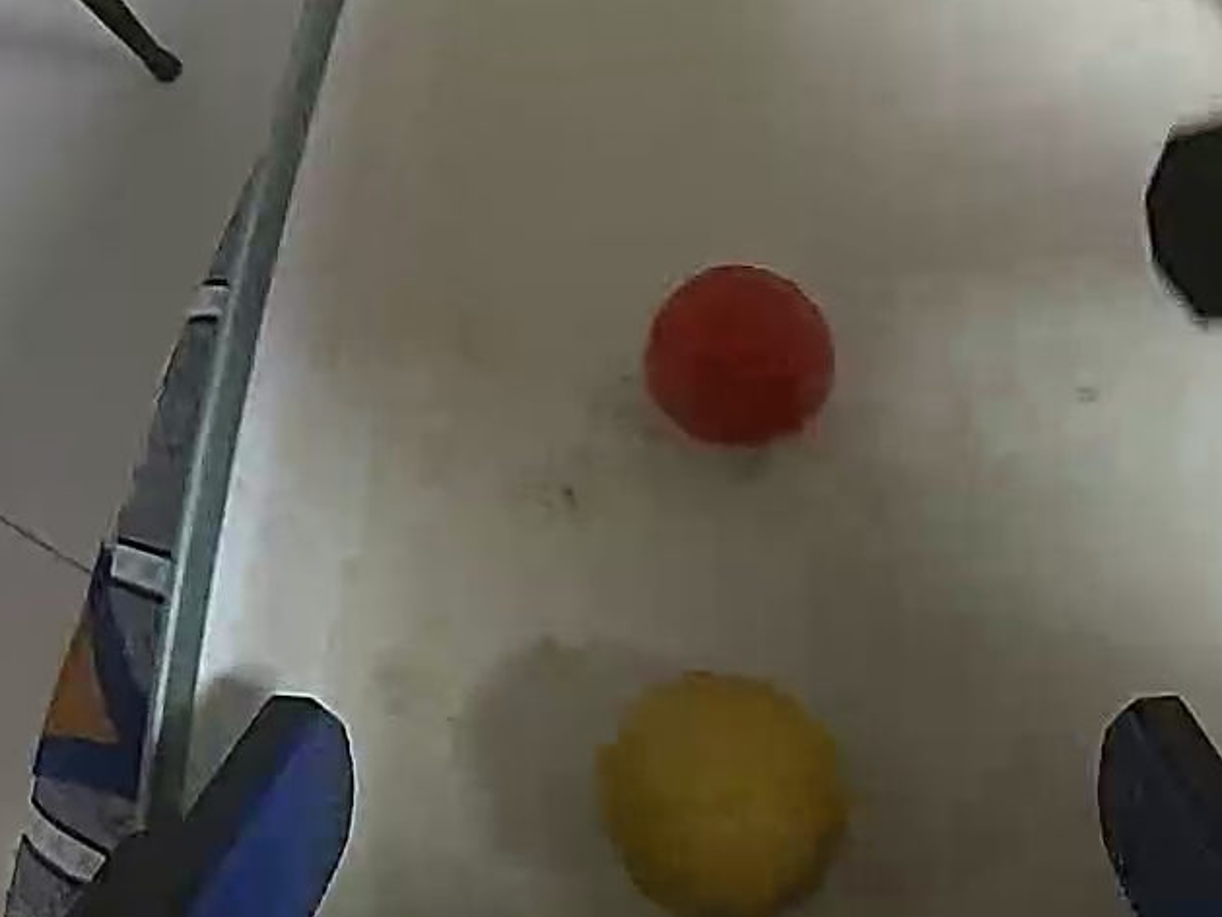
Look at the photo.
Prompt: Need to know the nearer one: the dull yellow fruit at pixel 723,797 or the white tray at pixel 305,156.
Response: The dull yellow fruit

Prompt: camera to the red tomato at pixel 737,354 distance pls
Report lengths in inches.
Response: 5.2 inches

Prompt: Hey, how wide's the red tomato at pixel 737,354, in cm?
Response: 2.2 centimetres

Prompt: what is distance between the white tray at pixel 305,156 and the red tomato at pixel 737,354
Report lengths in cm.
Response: 5.7 centimetres

